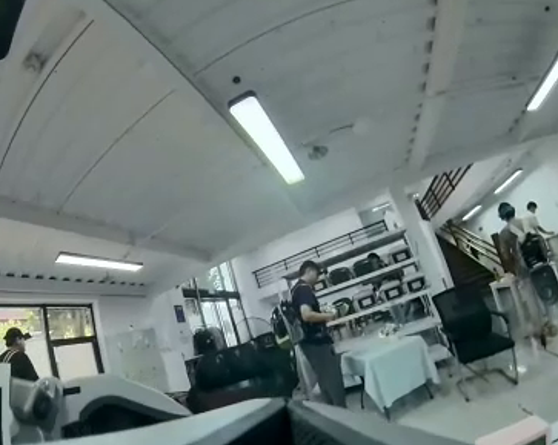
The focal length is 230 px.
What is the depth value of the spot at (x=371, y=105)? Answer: It's roughly 225.1 cm from the lens.
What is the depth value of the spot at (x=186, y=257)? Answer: It's roughly 358.8 cm from the lens.
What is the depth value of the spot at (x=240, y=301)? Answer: It's roughly 449.6 cm from the lens.
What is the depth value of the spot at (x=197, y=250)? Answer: It's roughly 387.7 cm from the lens.
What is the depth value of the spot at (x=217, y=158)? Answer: It's roughly 234.8 cm from the lens.
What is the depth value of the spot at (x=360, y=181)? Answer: It's roughly 358.7 cm from the lens.
